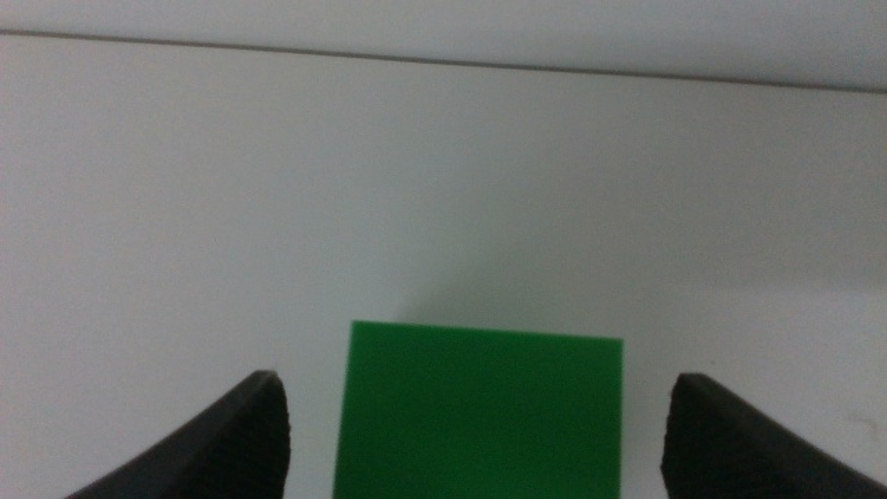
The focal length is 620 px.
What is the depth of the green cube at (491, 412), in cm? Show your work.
Physical size ~ 5.8 cm
Opposite edges: (343, 410), (620, 415)
Apparent size = sqrt((620 - 343)**2 + (415 - 410)**2) = 277 px
Distance = focal length * physical size / apparent size = 620 * 5.8 / 277 = 13.0 cm
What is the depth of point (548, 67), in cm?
17.7
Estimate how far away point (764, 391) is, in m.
0.156
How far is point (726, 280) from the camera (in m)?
0.162
